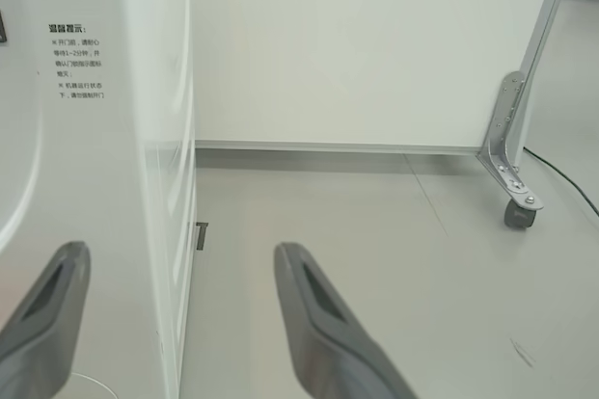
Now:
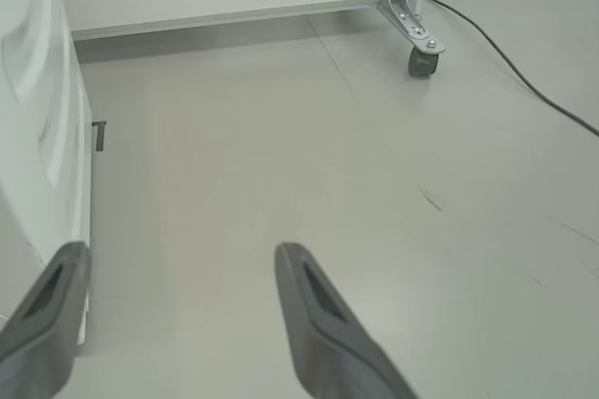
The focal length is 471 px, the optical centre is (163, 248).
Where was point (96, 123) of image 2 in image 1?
[199, 224]
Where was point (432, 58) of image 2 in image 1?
[530, 213]
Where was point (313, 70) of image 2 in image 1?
[410, 206]
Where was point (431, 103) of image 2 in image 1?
[525, 255]
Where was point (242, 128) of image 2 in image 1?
[337, 250]
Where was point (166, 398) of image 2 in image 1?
out of view
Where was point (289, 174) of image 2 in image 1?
[381, 303]
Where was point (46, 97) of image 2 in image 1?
[180, 206]
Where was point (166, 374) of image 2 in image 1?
out of view
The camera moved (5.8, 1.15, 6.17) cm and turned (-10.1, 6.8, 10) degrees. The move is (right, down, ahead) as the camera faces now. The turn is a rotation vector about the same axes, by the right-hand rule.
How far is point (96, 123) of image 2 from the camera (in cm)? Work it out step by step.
Match in image 1: (199, 224)
Lens distortion: small
With the camera's turn undone = (199, 224) rotated by (10.1, -6.8, -10) degrees = (131, 138)
Parallax in x = 131 - 96 = 35 px
Pixels from centre = 131 - 163 = -32 px
Depth = (focal length · move right - pixels from centre · move ahead) / parallax = (471 · 5.8 - (-32) · 6.17) / 35 = (2731.8 - (-197.44)) / 35 = 2929.24 / 35 = 83.7 cm
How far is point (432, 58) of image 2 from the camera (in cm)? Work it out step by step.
Match in image 1: (530, 213)
Lens distortion: too large to triangulate
Depth ≈ 75.8 cm
